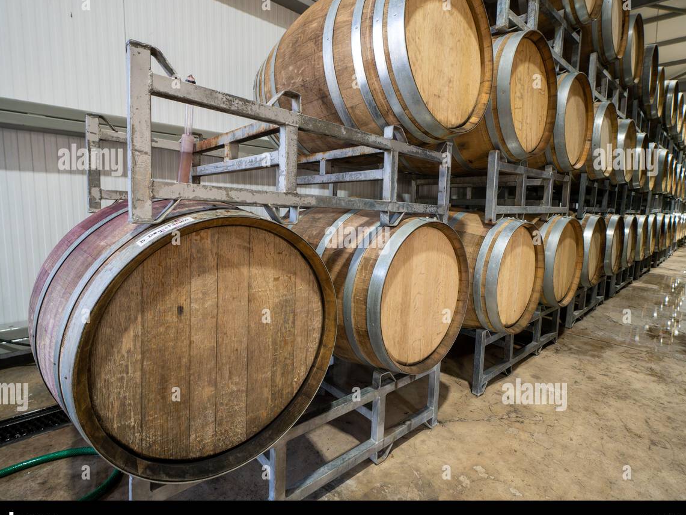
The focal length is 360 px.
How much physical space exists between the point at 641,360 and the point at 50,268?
4899 mm

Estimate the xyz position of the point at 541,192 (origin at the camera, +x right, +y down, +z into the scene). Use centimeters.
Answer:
(271, -88, 485)

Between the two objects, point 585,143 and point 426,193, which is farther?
point 426,193

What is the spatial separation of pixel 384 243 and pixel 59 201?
9.63 feet

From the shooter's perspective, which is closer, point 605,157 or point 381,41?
point 381,41

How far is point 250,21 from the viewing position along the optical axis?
3.99 m

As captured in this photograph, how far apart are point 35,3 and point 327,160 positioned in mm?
2558

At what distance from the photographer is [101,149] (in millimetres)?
3391

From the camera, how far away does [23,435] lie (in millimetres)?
2288

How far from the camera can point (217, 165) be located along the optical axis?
209 centimetres

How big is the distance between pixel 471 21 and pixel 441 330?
6.17 ft

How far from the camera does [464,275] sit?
2.30 metres

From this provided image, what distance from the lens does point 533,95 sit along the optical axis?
2893 mm

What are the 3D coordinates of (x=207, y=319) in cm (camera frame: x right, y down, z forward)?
(-46, 21, 125)

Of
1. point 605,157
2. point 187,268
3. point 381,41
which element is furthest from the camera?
point 605,157

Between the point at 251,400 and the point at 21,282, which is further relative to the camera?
the point at 21,282

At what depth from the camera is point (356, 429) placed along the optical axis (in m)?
2.40

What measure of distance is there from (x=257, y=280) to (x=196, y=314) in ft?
0.78

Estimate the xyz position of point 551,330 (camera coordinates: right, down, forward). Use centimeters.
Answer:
(251, 88, 424)

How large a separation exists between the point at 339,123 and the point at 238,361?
1.38 meters

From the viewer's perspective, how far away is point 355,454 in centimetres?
194

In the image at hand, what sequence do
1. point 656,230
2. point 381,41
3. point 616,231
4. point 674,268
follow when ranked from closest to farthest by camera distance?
point 381,41 < point 616,231 < point 656,230 < point 674,268

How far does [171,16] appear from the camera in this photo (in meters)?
3.49
